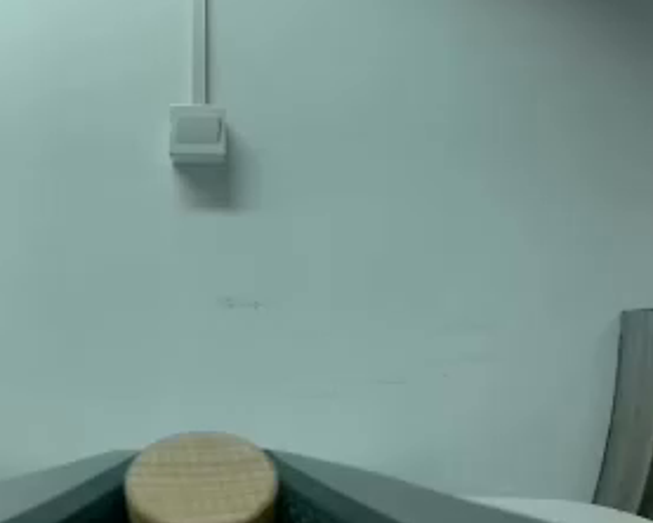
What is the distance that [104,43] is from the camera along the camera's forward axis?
50.2 centimetres

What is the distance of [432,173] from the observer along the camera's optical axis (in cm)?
67.8

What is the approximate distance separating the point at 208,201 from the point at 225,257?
9.5 cm

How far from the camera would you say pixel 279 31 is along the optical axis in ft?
2.001

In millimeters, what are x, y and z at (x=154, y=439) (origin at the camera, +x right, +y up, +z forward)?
(-258, -285, 474)

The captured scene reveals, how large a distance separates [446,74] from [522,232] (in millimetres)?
351

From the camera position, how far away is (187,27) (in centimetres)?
55.3

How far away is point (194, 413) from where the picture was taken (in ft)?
1.650

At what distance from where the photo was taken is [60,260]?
1.483ft

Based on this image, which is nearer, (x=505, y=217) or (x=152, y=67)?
(x=152, y=67)

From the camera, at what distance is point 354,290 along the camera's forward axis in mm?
606

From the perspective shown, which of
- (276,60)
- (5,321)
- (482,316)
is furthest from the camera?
(482,316)

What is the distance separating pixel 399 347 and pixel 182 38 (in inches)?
26.21

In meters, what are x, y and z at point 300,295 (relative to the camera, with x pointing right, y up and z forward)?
(-0.040, -0.055, 0.575)

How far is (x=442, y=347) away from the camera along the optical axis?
653 millimetres

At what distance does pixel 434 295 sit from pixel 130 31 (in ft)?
2.382

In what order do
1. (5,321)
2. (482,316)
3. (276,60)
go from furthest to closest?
(482,316), (276,60), (5,321)

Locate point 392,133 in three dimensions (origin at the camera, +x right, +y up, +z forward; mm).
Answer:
(126, 233, 659)

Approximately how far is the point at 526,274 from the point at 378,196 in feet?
1.190

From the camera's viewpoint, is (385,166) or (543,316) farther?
(543,316)

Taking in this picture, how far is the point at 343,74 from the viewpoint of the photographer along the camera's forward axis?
64.1 centimetres

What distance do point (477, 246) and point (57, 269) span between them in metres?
0.745

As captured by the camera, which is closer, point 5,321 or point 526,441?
point 5,321
